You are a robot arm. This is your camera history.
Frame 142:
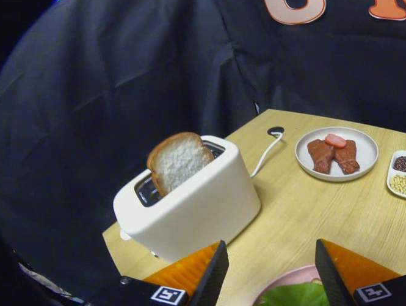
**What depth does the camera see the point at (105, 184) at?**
0.835 meters

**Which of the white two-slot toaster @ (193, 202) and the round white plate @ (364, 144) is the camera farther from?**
the round white plate

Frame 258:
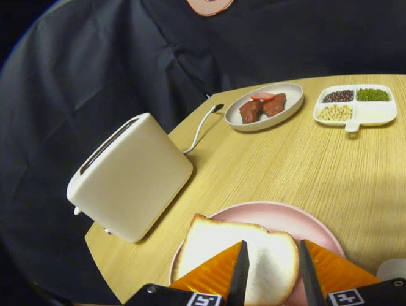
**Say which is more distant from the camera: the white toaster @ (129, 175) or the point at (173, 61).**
the point at (173, 61)

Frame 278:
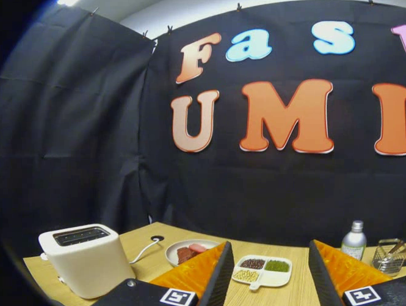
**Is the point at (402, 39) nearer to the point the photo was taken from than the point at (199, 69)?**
yes

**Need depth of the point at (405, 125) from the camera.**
0.401 meters

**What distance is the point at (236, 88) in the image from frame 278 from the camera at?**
0.831 meters

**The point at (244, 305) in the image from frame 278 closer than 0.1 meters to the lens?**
no

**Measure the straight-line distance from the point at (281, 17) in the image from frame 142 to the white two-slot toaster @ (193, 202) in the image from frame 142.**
0.815 meters

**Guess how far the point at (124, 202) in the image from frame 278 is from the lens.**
1.100 meters

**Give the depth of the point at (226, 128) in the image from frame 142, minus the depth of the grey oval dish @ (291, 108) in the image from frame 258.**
0.704 meters

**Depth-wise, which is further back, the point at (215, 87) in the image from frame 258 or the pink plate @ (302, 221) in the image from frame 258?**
the point at (215, 87) in the image from frame 258

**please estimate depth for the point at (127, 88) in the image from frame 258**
0.949 meters

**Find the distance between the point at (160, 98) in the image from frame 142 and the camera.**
0.874 meters

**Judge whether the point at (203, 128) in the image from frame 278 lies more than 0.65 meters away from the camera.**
yes

